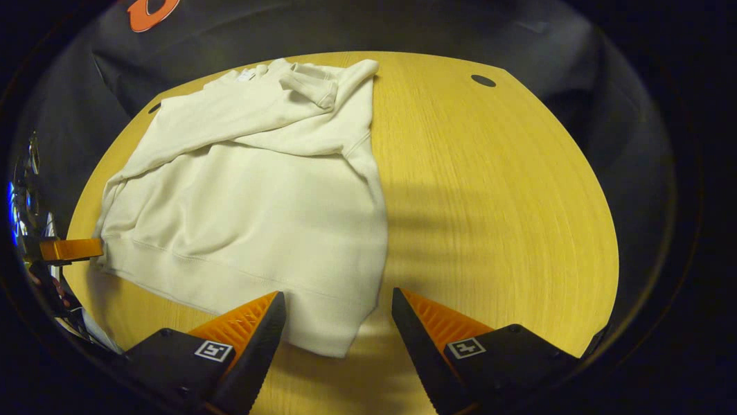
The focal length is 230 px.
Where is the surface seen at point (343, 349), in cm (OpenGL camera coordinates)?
(-1.4, -11.9, -13.4)

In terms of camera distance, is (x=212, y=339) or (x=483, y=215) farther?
(x=483, y=215)

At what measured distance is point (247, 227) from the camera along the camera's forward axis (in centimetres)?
17.3

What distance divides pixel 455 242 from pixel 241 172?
221 millimetres

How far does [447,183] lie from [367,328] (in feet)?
0.541

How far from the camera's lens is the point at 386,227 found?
0.185 metres

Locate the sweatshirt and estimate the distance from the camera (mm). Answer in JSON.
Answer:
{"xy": [255, 208], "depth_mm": 182}

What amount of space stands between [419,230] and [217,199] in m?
0.196

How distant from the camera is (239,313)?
101 mm

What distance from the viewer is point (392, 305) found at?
14.9cm

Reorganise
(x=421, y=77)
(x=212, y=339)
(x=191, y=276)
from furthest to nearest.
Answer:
(x=421, y=77) > (x=191, y=276) > (x=212, y=339)

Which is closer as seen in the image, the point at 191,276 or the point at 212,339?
the point at 212,339

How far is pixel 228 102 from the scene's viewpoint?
0.292 m

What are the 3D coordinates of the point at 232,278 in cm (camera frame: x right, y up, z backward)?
(-10.9, -6.8, -15.0)

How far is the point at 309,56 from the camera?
417 mm

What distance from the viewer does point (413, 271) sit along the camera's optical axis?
16.9 cm

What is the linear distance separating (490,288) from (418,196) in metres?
0.117

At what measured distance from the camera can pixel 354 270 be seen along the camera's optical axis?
0.537 ft
